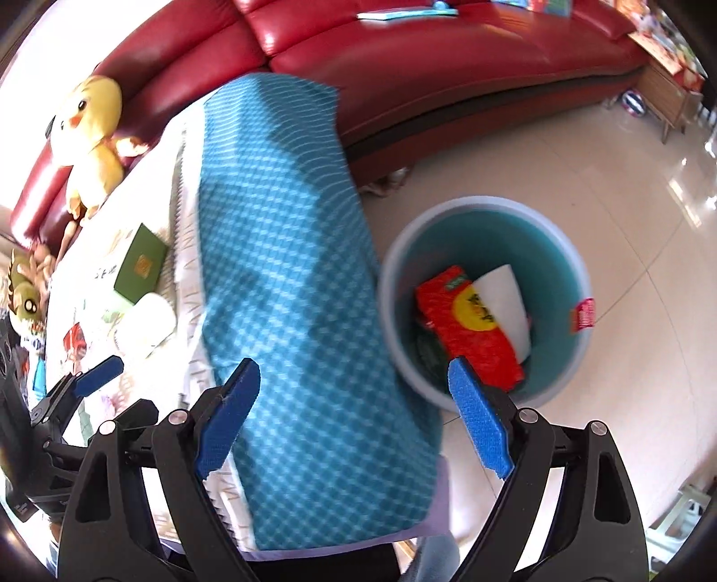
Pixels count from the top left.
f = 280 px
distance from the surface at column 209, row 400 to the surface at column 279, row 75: 52.7 centimetres
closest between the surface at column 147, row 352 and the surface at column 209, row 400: the surface at column 209, row 400
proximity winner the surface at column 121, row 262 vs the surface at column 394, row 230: the surface at column 121, row 262
